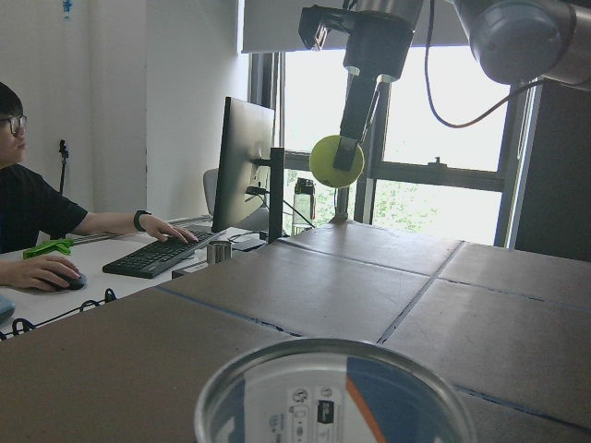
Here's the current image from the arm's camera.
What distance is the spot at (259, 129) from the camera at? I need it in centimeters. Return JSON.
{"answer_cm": 123.7}
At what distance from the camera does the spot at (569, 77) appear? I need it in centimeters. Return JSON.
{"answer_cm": 43.5}
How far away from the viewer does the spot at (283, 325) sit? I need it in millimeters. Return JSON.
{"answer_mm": 639}
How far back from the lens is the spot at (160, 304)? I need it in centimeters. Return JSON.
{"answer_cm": 68.4}
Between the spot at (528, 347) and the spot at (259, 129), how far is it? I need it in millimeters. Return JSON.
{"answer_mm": 883}
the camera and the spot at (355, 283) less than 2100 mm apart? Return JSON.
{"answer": true}
